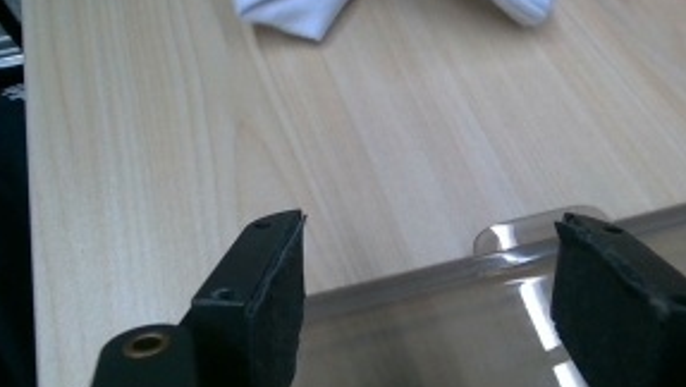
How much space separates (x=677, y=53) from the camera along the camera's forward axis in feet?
0.642

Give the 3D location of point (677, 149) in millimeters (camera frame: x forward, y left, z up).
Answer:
(172, -116, 15)

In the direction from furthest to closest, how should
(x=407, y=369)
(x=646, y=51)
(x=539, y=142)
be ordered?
(x=646, y=51) → (x=539, y=142) → (x=407, y=369)

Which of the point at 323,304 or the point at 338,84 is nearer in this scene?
the point at 323,304

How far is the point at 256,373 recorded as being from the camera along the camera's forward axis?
2.80 inches

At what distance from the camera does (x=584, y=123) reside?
0.589 ft

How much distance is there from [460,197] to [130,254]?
10.3 cm

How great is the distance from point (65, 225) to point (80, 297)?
2.6 cm

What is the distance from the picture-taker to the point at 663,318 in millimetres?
63

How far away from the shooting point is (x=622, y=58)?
19.5cm

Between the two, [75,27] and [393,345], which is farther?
[75,27]

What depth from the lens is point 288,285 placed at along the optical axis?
3.52 inches

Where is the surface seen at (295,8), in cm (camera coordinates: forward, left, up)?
(19.9, 1.7, 6.9)

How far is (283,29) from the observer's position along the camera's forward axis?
0.203 meters

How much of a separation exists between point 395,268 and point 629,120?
0.103m

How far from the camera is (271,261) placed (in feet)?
0.275

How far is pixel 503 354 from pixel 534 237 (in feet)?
0.127

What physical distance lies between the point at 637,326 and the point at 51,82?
20.6 centimetres

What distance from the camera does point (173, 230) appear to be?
0.164 meters

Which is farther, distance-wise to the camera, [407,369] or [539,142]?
[539,142]

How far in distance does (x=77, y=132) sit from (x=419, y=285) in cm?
12.9

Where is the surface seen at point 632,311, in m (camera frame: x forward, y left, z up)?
(0.069, -0.041, -0.017)

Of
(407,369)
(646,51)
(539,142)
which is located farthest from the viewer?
(646,51)
